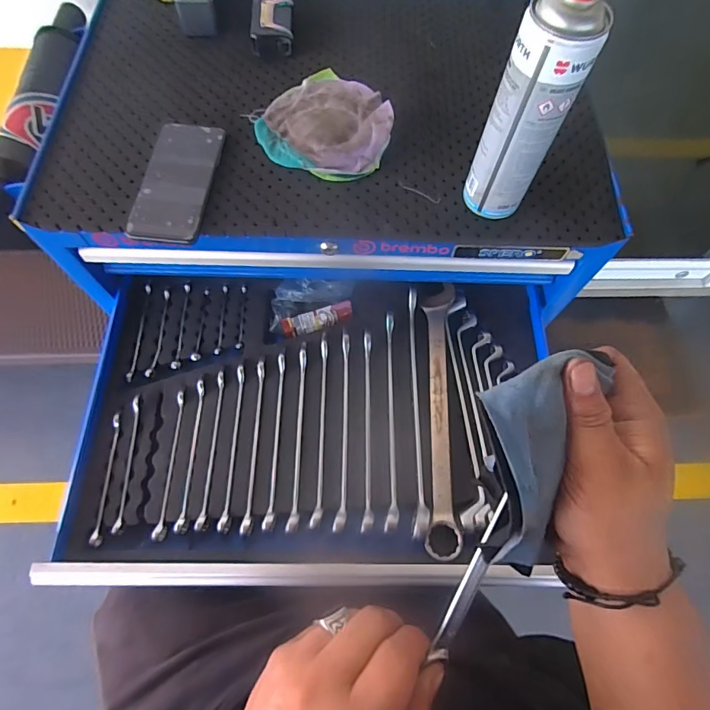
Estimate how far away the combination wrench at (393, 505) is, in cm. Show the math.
Edge pixels: (393, 316), (391, 530)
True size parallel to the image plane: about 27.0 cm
Size in pixels = sqrt((393 - 391)^2 + (530 - 316)^2) = 214 px
Focal length: about 440 px
Distance from the camera = focal length * true size / size in pixels = 440 * 27.0 / 214 = 55.5 cm
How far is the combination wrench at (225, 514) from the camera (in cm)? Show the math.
Edge pixels: (244, 365), (222, 533)
True size parallel to the image plane: about 21.1 cm
Size in pixels = sqrt((244 - 222)^2 + (533 - 365)^2) = 169 px
Distance from the camera = focal length * true size / size in pixels = 440 * 21.1 / 169 = 54.9 cm
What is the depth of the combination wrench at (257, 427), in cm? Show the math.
Edge pixels: (264, 360), (244, 535)
True size parallel to the image plane: about 21.8 cm
Size in pixels = sqrt((264 - 244)^2 + (535 - 360)^2) = 176 px
Distance from the camera = focal length * true size / size in pixels = 440 * 21.8 / 176 = 54.5 cm
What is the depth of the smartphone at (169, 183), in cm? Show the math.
Edge pixels: (193, 125), (158, 241)
True size parallel to the image plane: about 13.6 cm
Size in pixels = sqrt((193 - 158)^2 + (241 - 125)^2) = 121 px
Distance from the camera = focal length * true size / size in pixels = 440 * 13.6 / 121 = 49.5 cm
